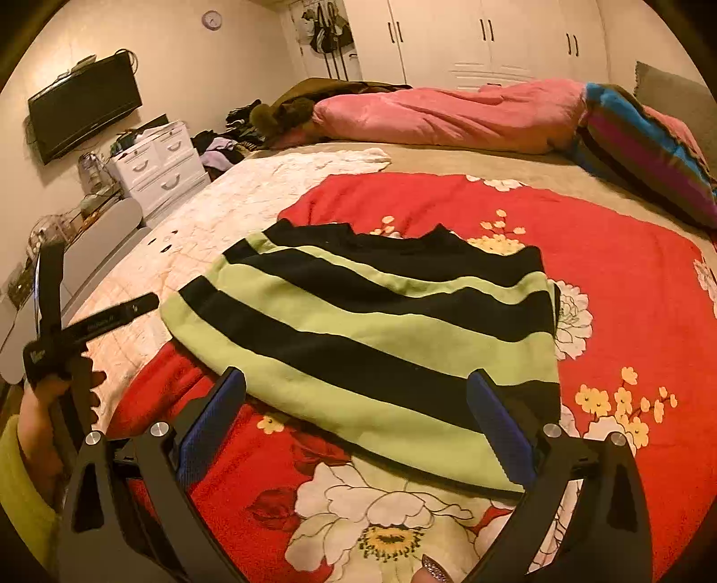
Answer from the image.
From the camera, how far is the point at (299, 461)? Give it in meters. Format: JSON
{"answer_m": 0.188}

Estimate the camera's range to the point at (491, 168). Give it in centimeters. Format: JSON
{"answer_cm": 53.0}

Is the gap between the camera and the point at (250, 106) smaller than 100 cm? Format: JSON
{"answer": false}

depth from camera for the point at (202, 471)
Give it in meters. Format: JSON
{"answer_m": 0.068}

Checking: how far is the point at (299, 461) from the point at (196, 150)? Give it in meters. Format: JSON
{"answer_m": 1.862}

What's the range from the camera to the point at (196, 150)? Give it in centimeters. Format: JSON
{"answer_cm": 136.9}

